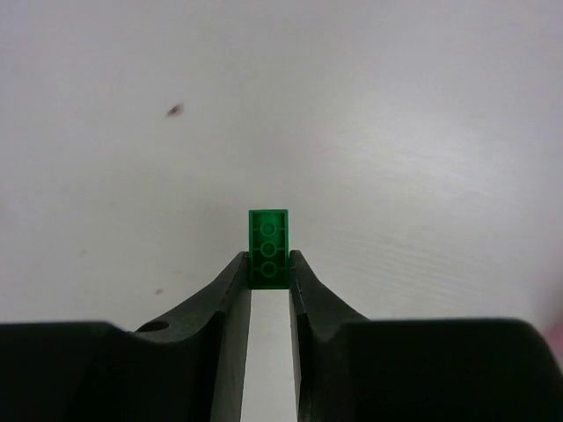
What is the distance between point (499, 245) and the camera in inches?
9.76

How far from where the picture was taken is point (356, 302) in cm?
26.1

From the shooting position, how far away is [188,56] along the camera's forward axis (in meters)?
0.256

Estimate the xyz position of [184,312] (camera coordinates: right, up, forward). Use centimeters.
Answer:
(-2.4, -2.4, 8.4)

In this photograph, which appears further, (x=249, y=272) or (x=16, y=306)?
(x=16, y=306)

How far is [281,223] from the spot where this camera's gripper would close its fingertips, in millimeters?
18

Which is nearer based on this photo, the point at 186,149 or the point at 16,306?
the point at 186,149

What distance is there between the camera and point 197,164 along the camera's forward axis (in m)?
0.263

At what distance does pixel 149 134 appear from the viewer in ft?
0.867

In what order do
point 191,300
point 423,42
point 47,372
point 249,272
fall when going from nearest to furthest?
point 47,372 → point 191,300 → point 249,272 → point 423,42

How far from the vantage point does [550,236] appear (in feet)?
0.801

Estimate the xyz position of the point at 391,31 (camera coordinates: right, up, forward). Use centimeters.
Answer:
(7.6, 12.8, 24.2)

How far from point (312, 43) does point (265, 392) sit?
26.8cm

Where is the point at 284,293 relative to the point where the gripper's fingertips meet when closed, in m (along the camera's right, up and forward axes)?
(0.006, -0.042, 0.116)

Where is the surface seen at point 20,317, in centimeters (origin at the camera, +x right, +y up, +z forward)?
(-22.1, -8.8, 28.9)

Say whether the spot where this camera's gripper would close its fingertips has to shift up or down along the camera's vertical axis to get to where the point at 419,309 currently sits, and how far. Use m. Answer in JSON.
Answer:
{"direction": "down", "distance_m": 0.052}

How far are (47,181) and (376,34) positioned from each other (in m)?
0.275

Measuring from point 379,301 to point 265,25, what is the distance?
0.721 feet

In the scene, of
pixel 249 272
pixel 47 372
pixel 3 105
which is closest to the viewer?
pixel 47 372

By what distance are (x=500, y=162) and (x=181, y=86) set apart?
0.777ft

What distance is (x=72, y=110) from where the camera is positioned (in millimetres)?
268

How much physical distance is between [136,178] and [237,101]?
9.8cm

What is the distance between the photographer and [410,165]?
0.816ft

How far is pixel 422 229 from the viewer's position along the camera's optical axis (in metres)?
0.252

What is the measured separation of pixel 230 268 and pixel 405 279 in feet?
0.578

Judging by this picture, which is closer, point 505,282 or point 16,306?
point 505,282

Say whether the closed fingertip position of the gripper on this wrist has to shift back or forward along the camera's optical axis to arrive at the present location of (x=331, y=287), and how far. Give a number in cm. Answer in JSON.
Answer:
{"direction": "forward", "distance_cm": 11.3}
